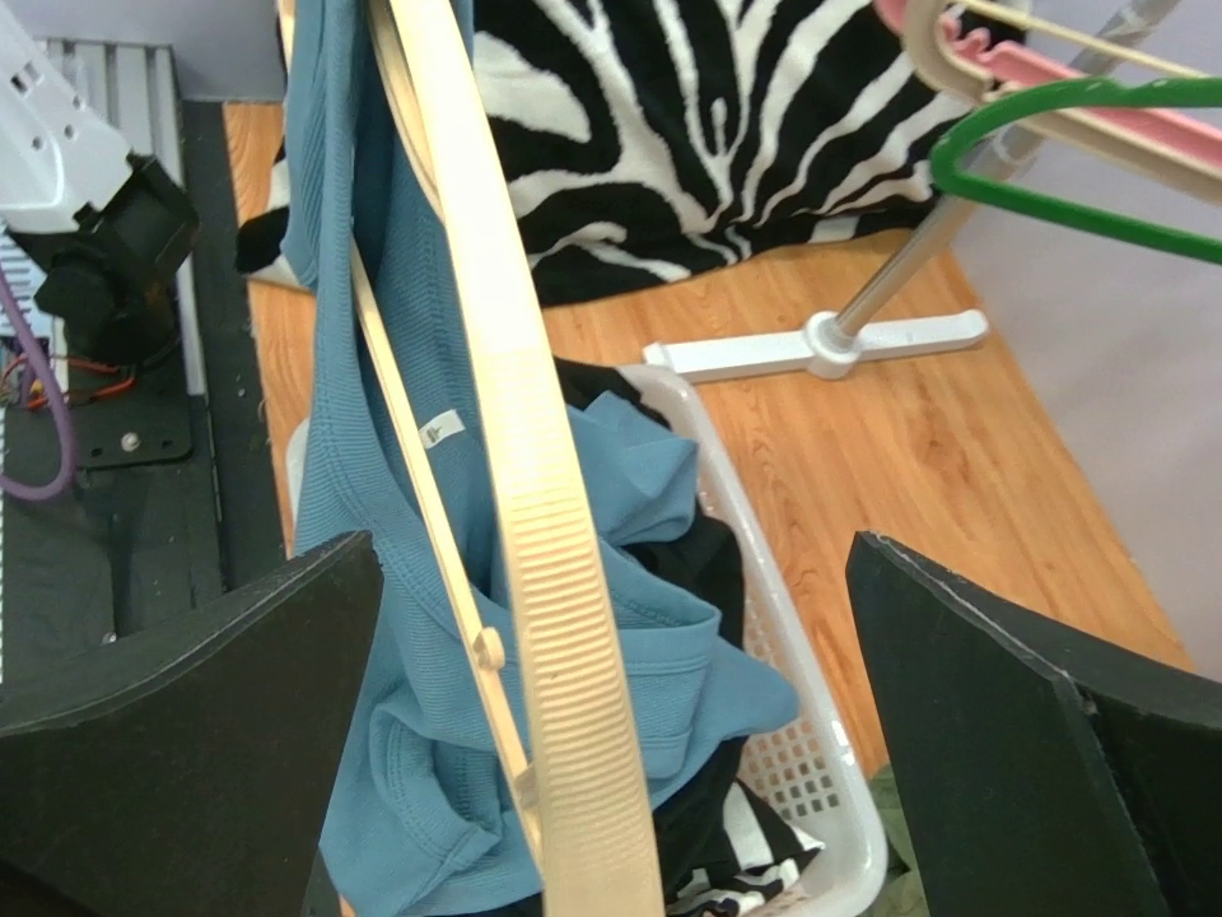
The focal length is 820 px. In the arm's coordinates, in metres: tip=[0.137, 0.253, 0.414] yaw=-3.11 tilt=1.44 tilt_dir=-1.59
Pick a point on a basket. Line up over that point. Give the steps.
Basket: at (801, 768)
Where the gripper would land: (450, 781)
Offset right in the picture ≈ 0.213 m
Offset up in the picture ≈ 0.032 m
Picture right, in the arm's axes = (cos(yaw), sin(yaw)) = (cos(-3.11), sin(-3.11)) = (-1.000, -0.032)
Picture up, in the arm's axes = (-sin(yaw), cos(yaw)) = (0.032, -1.000)
Move = offset right × picture right + offset up × picture up = 0.213 × (-1.000, -0.032) + 0.032 × (0.032, -1.000) = (-0.212, -0.039) m
Target = tip + move = (0.137, 0.253) + (-0.212, -0.039) = (-0.075, 0.214) m
Length of the move = √((-0.212)² + (-0.039)²) = 0.216 m
Already lined up (within 0.02 m)? 0.216 ≥ 0.02, so no
